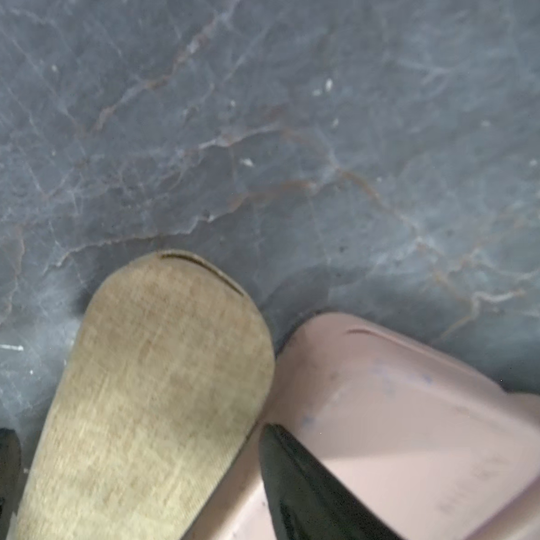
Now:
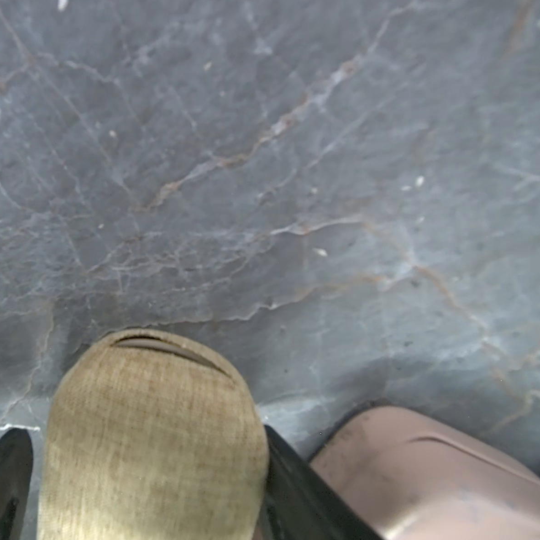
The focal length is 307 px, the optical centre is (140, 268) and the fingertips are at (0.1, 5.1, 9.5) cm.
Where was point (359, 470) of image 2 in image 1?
[298, 367]
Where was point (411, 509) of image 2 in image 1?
[333, 386]
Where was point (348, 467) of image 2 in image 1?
[291, 368]
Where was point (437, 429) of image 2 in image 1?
[372, 326]
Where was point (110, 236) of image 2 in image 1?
[62, 162]
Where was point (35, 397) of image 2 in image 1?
[16, 318]
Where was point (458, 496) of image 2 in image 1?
[372, 369]
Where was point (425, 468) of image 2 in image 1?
[347, 352]
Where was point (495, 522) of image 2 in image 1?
[411, 394]
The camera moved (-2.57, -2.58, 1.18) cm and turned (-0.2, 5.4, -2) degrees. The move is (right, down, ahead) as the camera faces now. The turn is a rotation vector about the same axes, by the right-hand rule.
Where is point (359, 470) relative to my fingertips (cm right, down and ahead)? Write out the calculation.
Same point in image 1: (298, 367)
Lens distortion: small
Without the rotation = (298, 367) rotated by (0.2, -5.4, 2) degrees = (260, 366)
Parallax in y = 366 - 470 = -104 px
Pixels from centre = 366 - 268 = 98 px
Depth = (focal length * move down - pixels from centre * move ahead) / parallax = (307 * (-2.58) - 98 * 1.18) / (-104) = (-792.06 - 115.64) / (-104) = -907.7 / (-104) = 8.7 cm
Right of the camera ~ 6.3 cm
Down from the camera ~ 5.4 cm
From the fingertips = (right, down, depth) - fingertips = (6.3, 5.4, 8.7) - (0.1, 5.1, 9.5) = (6.2, 0.3, -0.8) cm
Would the fingertips close on that exact spot? no
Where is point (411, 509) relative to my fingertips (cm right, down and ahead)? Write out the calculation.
Same point in image 1: (333, 386)
Lens distortion: small
Without the rotation = (333, 386) rotated by (0.2, -5.4, 2) degrees = (291, 385)
Parallax in y = 385 - 509 = -124 px
Pixels from centre = 385 - 268 = 117 px
Depth = (focal length * move down - pixels from centre * move ahead) / parallax = (307 * (-2.58) - 117 * 1.18) / (-124) = (-792.06 - 138.06) / (-124) = -930.12 / (-124) = 7.5 cm
Right of the camera ~ 6.7 cm
Down from the camera ~ 5.5 cm
From the fingertips = (right, down, depth) - fingertips = (6.7, 5.5, 7.5) - (0.1, 5.1, 9.5) = (6.6, 0.4, -2.0) cm
Would the fingertips close on that exact spot? no
